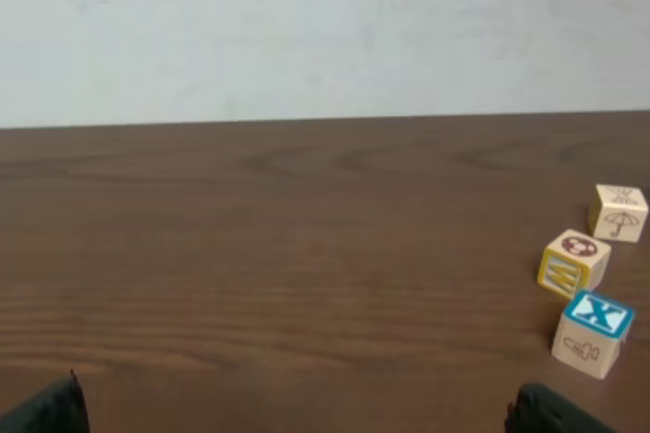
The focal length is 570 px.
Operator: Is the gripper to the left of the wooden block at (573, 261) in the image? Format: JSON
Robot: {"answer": true}
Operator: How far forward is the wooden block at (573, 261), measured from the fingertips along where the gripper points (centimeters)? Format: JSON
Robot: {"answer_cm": 22.6}
